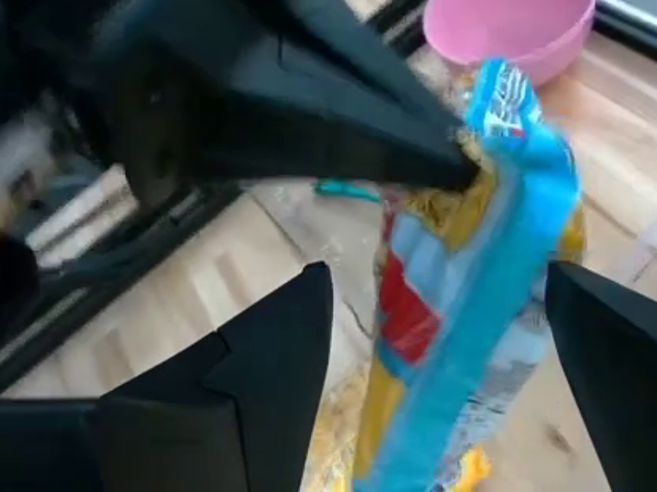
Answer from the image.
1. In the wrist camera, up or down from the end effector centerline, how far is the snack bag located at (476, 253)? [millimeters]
up 7
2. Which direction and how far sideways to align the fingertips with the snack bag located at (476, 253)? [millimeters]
right 6
